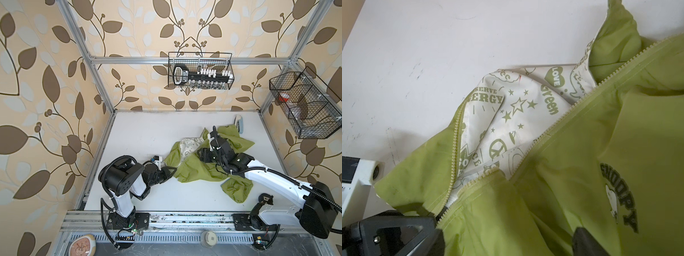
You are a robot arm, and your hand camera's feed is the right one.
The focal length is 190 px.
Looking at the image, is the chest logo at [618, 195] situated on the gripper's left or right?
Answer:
right
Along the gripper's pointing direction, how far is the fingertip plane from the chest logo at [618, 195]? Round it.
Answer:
5 centimetres
